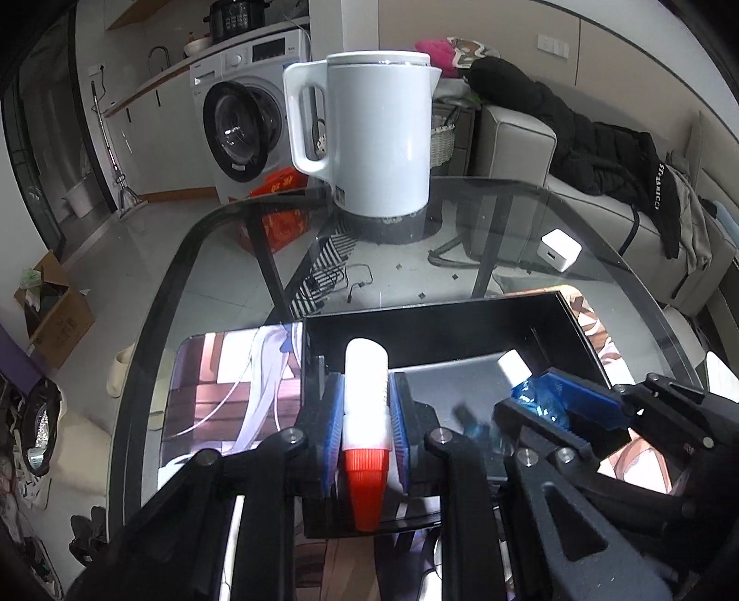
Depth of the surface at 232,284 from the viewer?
Along the camera's viewing axis, the surface at 232,284 is 0.302m out.

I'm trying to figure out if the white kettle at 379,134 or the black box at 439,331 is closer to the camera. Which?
Of the two, the white kettle at 379,134 and the black box at 439,331, the one nearest the camera is the black box.

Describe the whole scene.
In a home interior, black gripper arms work over a glass table that holds an open black box, a printed mat and a white kettle. One gripper holds a small white and red bottle, and another arm reaches in from the right near a small blue bottle. Behind the table are a washing machine, a counter and a sofa with clothes on it, while shoes and a cardboard box lie on the floor to the left.

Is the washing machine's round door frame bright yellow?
No, it's black.

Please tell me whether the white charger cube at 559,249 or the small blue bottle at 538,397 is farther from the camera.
From the camera's viewpoint, the farther of the white charger cube at 559,249 and the small blue bottle at 538,397 is the white charger cube.

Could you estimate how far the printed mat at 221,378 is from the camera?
The range from the camera to the printed mat at 221,378 is 0.212m.

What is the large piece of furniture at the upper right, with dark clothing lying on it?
A light-coloured sofa.

